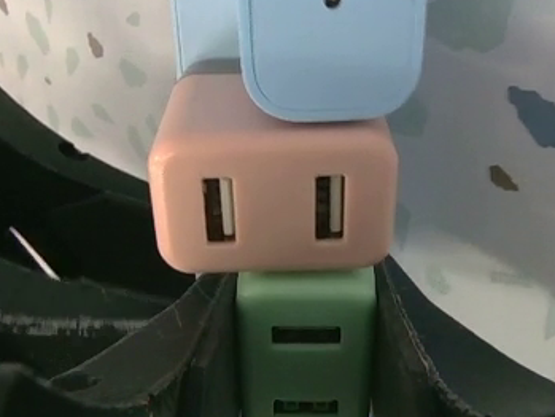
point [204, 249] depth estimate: 10.5 centimeters
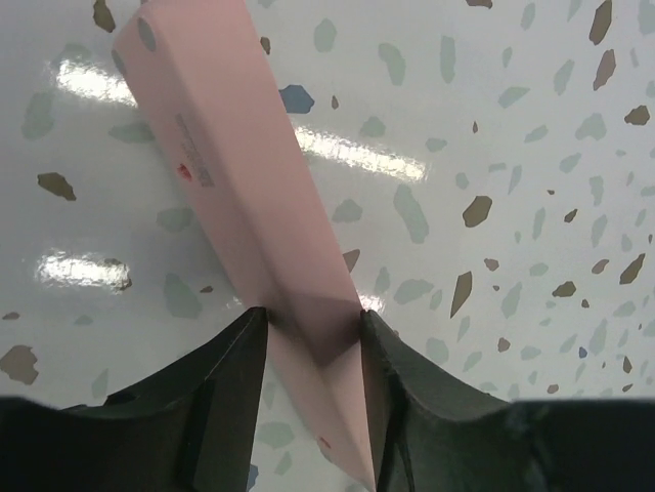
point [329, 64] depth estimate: 16.1 centimeters
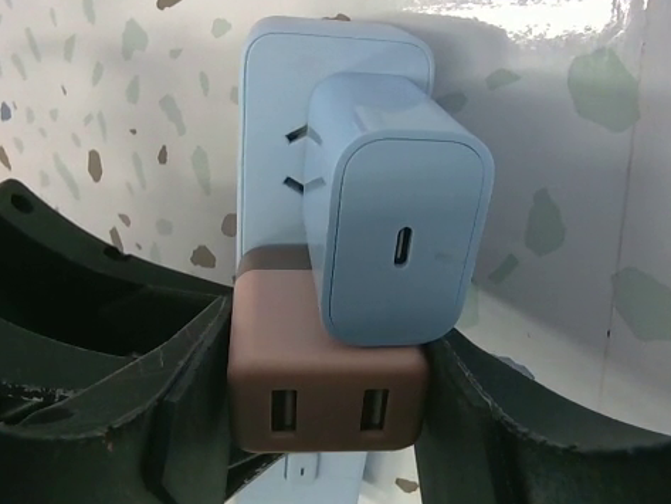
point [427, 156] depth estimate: 9.1 centimeters
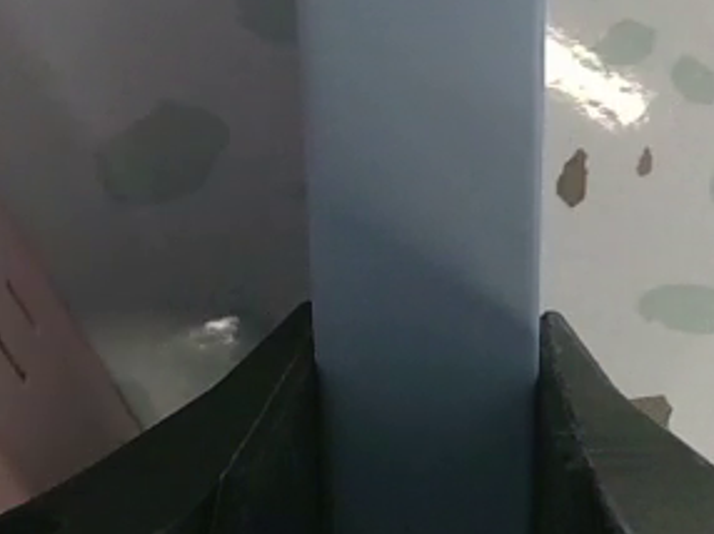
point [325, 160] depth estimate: 11.1 centimeters
